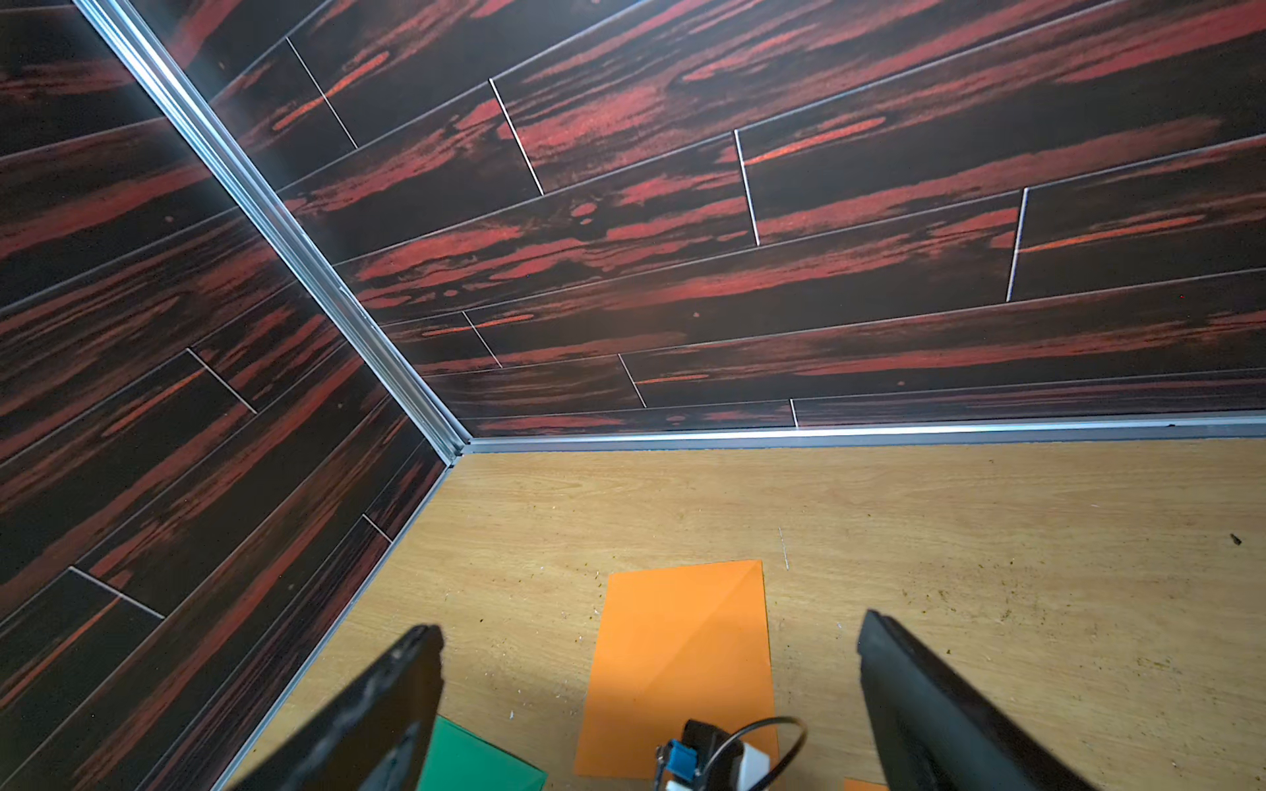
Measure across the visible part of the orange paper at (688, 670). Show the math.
Actual size: about 18.9 cm
Endpoints: (589, 679), (769, 663)
Size in pixels = sqrt((769 - 589)^2 + (679 - 663)^2) = 181 px
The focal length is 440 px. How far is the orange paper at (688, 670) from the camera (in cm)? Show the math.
Distance from the camera = focal length * actual size / size in pixels = 440 * 18.9 / 181 = 45.9 cm
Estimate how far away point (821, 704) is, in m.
0.387
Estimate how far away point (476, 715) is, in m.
0.489
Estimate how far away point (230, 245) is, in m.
0.640
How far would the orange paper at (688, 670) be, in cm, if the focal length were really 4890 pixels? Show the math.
Distance from the camera = focal length * actual size / size in pixels = 4890 * 18.9 / 181 = 510.6 cm
